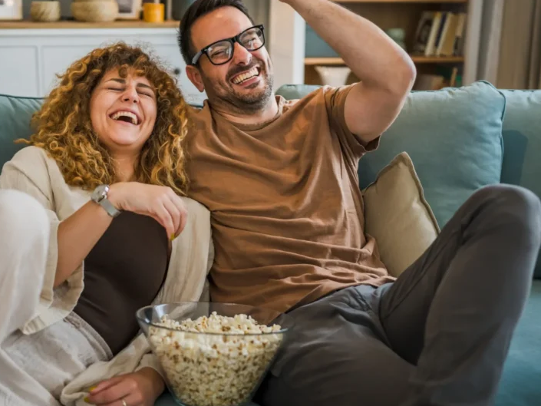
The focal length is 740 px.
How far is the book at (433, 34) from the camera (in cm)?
423.8
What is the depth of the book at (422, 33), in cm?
437.9
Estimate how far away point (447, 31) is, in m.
4.199
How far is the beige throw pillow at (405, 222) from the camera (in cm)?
169.3
